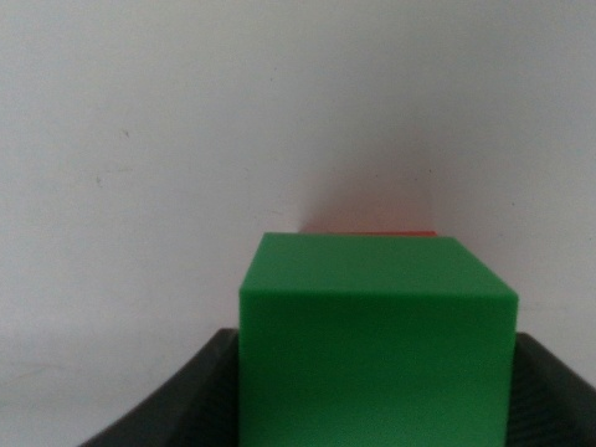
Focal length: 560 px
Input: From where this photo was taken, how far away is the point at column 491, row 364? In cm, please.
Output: 10.9 centimeters
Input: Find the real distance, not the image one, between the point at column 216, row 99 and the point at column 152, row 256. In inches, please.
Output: 2.4 inches
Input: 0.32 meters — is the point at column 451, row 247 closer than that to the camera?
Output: yes
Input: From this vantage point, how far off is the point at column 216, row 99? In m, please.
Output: 0.196 meters
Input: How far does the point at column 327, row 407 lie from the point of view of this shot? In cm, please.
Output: 11.1 centimeters
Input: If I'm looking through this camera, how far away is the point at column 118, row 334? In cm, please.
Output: 21.4 centimeters
